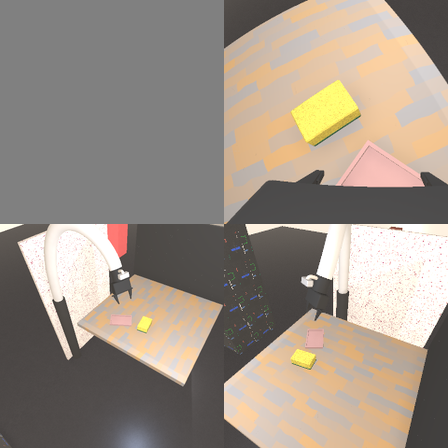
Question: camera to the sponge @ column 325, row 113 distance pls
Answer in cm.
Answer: 29.8cm.

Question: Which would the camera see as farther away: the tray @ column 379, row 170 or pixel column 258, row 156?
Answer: Pixel column 258, row 156.

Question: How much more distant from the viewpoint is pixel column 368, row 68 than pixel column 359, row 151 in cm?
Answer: 4.6cm.

